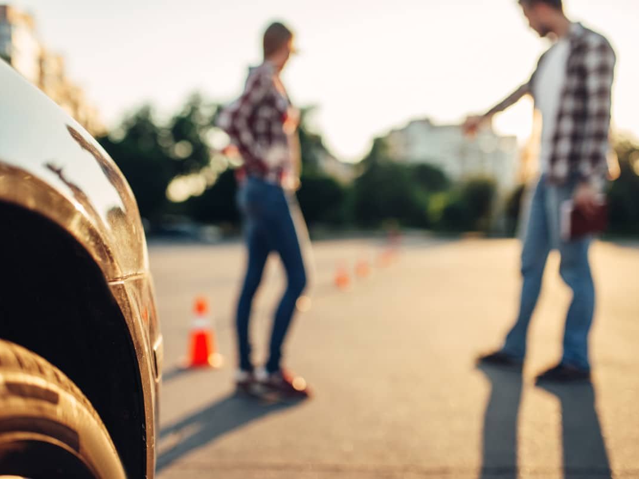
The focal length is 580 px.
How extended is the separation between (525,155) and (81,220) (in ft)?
12.5

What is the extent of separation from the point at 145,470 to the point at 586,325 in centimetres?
290

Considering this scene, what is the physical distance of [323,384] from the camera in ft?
11.7

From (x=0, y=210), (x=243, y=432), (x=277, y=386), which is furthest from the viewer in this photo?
(x=277, y=386)

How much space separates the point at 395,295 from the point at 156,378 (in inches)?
283

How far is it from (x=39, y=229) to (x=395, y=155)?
68.0m

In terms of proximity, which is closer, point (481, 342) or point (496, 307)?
point (481, 342)

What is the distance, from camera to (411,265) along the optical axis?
47.7ft

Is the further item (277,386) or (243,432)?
(277,386)

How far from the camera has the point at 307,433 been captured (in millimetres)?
2706

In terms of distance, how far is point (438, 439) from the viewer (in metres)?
2.63

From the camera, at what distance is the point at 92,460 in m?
1.05

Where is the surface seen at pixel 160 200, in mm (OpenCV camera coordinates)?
(-14782, -3661, 53337)

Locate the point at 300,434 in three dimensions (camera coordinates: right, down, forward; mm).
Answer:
(-88, 909, 2694)

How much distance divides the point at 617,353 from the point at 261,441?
3036 mm

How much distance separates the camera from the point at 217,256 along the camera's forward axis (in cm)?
1931

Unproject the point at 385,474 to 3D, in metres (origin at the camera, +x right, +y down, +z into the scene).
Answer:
(0.26, 0.91, 2.25)

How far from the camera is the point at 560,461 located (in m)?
2.38

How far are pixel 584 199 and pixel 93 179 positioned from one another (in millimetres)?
2928

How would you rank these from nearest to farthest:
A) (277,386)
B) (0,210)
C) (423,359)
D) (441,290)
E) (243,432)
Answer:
(0,210) → (243,432) → (277,386) → (423,359) → (441,290)

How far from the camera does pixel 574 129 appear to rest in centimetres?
346

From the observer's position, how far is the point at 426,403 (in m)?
3.18

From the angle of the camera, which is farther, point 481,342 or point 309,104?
point 309,104
